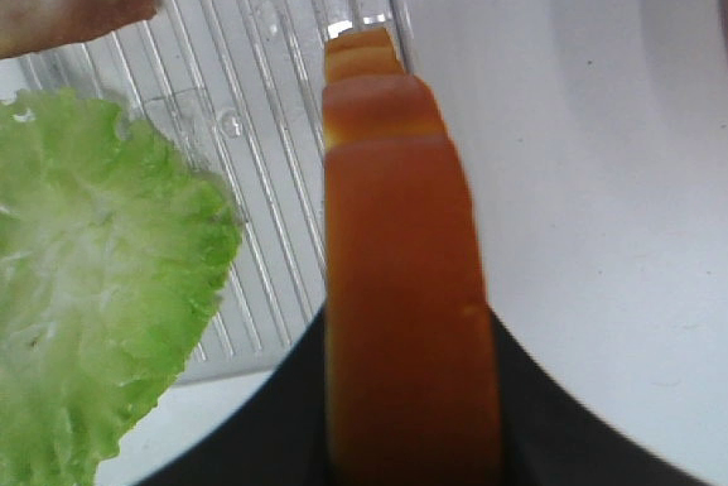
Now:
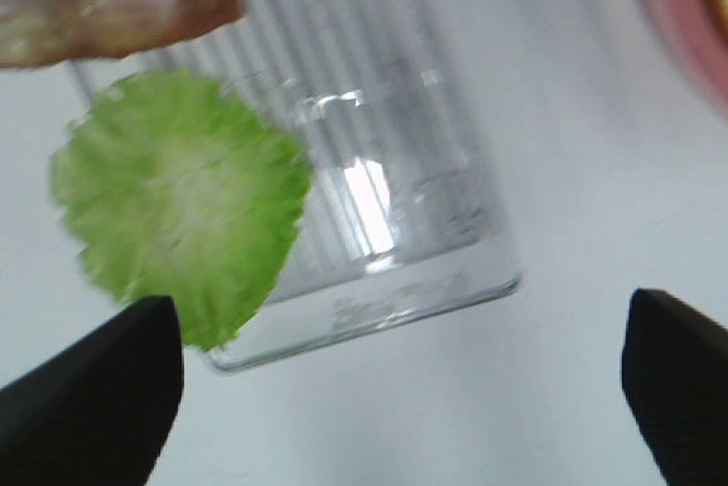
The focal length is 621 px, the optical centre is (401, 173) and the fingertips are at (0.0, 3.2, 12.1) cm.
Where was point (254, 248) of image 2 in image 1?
[157, 325]
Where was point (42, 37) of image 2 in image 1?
out of view
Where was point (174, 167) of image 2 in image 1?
[42, 231]
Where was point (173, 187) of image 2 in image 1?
[37, 260]
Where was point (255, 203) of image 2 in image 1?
[161, 269]
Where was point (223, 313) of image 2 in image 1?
[101, 423]
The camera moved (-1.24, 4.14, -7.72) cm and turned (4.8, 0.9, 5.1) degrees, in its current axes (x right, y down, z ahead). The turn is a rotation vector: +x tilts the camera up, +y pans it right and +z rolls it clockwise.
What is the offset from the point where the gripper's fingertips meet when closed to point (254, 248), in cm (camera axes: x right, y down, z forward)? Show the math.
In image 1: (157, 325)
Lens distortion: small
With the camera's turn undone = (157, 325) rotated by (-4.8, -0.9, -5.1) degrees = (156, 405)
Shift in y = 405 - 248 = 157 px
Pixels from centre = 405 - 173 = 232 px
Depth = (focal length · move down - pixels from centre · move ahead) / shift = (621 · 4.14 - 232 · (-7.72)) / 157 = (2570.94 - (-1791.04)) / 157 = 4361.98 / 157 = 27.8 cm
Right of the camera = (x - centre x) · depth / focal length = (254 - 401) · 27.8 / 621 = -6.6 cm
Down from the camera = (y - centre y) · depth / focal length = (248 - 173) · 27.8 / 621 = 3.4 cm
Offset = (right, down, depth) - fingertips = (-6.6, 3.4, 27.8) - (0.0, 3.2, 12.1) = (-6.6, 0.2, 15.7) cm
Between the fingers? no
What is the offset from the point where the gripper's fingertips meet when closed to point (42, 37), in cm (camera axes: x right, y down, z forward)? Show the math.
In image 1: out of view, so can't triangulate
Depth by eye ≈ 21.3 cm
Right of the camera = (x - centre x) · depth / focal length = (42 - 401) · 21.3 / 621 = -12.3 cm
Down from the camera = (y - centre y) · depth / focal length = (37 - 173) · 21.3 / 621 = -4.7 cm
Offset = (right, down, depth) - fingertips = (-12.3, -4.7, 21.3) - (0.0, 3.2, 12.1) = (-12.3, -7.9, 9.2) cm
Between the fingers? no
